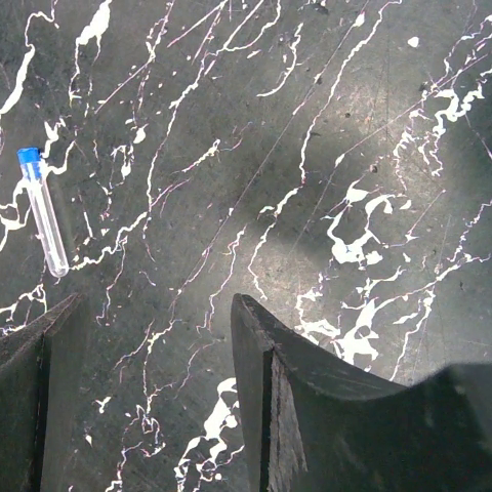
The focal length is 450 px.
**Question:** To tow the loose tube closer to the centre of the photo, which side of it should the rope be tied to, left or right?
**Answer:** right

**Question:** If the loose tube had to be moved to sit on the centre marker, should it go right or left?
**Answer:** right

